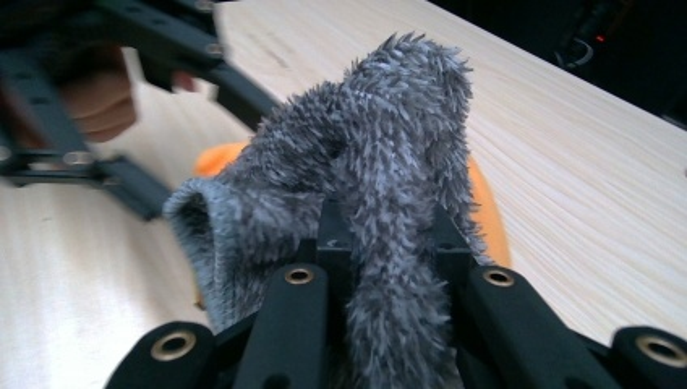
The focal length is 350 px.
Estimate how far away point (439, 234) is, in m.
0.08
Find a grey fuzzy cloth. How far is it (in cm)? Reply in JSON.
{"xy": [381, 162], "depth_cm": 8.3}
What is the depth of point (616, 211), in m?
0.28
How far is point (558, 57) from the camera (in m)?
1.41
